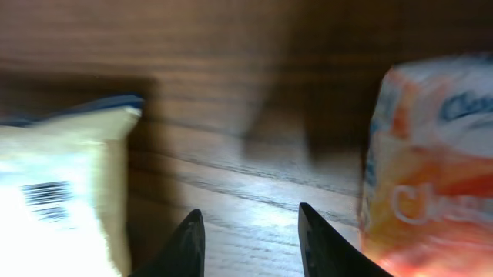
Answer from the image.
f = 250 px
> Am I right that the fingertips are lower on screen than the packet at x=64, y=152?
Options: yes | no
yes
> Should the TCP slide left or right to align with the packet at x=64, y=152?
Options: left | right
left
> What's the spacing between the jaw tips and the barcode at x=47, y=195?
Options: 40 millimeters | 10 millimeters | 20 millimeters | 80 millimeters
80 millimeters
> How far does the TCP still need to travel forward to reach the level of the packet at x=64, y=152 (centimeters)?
1.8 centimeters
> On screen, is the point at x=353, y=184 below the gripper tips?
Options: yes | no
no
